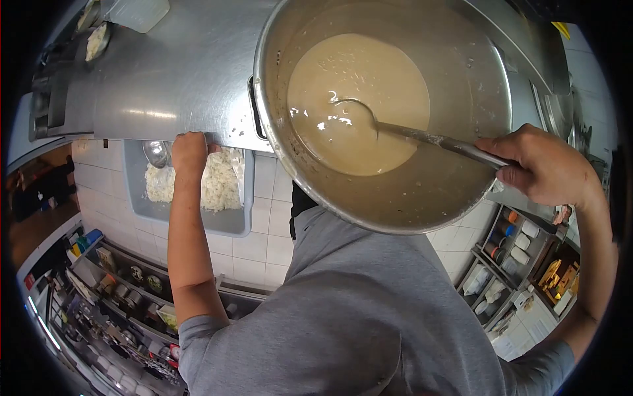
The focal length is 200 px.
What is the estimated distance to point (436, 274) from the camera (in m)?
0.23

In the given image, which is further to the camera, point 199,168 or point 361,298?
point 199,168

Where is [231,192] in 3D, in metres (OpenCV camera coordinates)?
(-0.342, -0.010, 0.767)

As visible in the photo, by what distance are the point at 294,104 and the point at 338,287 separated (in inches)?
14.01

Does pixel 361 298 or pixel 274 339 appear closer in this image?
pixel 274 339

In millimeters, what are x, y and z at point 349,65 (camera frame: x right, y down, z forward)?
(71, -285, 375)

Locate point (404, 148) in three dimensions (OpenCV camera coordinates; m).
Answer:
(0.210, -0.113, 0.446)

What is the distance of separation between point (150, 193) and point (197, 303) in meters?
0.77

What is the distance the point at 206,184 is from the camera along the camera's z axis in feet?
2.38

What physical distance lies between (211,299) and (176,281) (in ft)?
0.25

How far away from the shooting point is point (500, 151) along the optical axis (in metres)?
0.16

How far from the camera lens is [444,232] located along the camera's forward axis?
1.75 metres

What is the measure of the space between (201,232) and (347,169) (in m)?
0.35

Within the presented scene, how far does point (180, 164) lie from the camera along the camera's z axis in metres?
0.35

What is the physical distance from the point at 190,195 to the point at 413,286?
41.3 centimetres

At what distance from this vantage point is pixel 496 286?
55.99 inches

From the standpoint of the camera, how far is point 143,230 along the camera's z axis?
1542mm

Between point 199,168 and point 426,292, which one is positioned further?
point 199,168

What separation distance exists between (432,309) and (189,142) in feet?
1.72

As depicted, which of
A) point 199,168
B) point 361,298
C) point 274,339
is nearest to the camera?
point 274,339

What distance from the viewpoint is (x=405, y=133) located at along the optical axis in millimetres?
328

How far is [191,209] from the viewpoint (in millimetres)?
339

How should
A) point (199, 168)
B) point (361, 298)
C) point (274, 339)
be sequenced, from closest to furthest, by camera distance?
point (274, 339), point (361, 298), point (199, 168)
